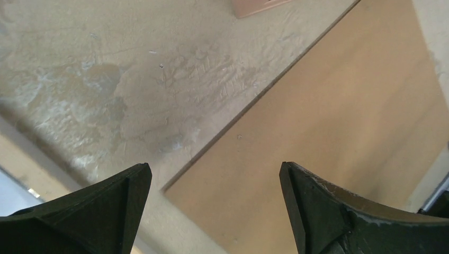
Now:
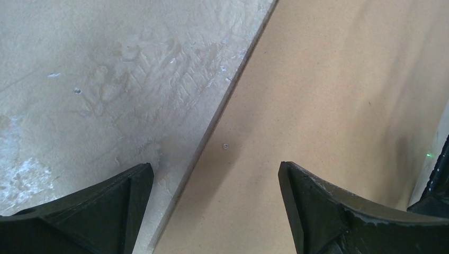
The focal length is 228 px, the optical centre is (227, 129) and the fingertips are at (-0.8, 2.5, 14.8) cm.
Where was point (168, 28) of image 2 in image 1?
[229, 48]
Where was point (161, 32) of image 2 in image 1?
[223, 48]
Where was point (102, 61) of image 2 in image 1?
[182, 53]
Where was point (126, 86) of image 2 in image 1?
[190, 74]
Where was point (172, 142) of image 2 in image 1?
[205, 122]
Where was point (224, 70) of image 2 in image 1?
[255, 87]
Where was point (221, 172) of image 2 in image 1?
[229, 156]
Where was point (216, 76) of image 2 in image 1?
[249, 89]
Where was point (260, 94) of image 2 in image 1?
[274, 110]
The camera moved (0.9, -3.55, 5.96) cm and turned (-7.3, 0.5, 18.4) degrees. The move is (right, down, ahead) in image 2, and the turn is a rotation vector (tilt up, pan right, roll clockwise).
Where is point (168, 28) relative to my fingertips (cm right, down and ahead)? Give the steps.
Match in image 1: (229, 48)
Lens distortion: small
Without the rotation = (229, 48) rotated by (7.3, -0.5, -18.4) degrees = (195, 18)
Disparity in x = 195 − 168 = 27 px
Pixels from centre = 195 − 227 = -32 px
Depth = (focal length × move right − pixels from centre × move ahead) / disparity = (228 × 0.9 − (-32) × 5.96) / 27 = (205.2 − (-190.72)) / 27 = 395.92 / 27 = 14.7 cm
Right of the camera = (x − centre x) × depth / focal length = (168 − 227) × 14.7 / 228 = -3.8 cm
Down from the camera = (y − centre y) × depth / focal length = (28 − 129) × 14.7 / 228 = -6.5 cm
Offset = (right, down, depth) − fingertips = (-3.8, -6.5, 14.7) − (-0.8, 2.5, 14.8) = (-3.0, -9.0, -0.1) cm
Is that point where the fingertips would close? no
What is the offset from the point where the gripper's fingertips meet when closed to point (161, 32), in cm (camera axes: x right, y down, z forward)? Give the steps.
Match in image 1: (223, 48)
Lens distortion: small
Without the rotation = (223, 48) rotated by (7.3, -0.5, -18.4) degrees = (189, 20)
Disparity in x = 189 − 161 = 28 px
Pixels from centre = 189 − 227 = -38 px
Depth = (focal length × move right − pixels from centre × move ahead) / disparity = (228 × 0.9 − (-38) × 5.96) / 28 = (205.2 − (-226.48)) / 28 = 431.68 / 28 = 15.4 cm
Right of the camera = (x − centre x) × depth / focal length = (161 − 227) × 15.4 / 228 = -4.5 cm
Down from the camera = (y − centre y) × depth / focal length = (32 − 129) × 15.4 / 228 = -6.6 cm
Offset = (right, down, depth) − fingertips = (-4.5, -6.6, 15.4) − (-0.8, 2.5, 14.8) = (-3.7, -9.1, 0.6) cm
Is that point where the fingertips would close? no
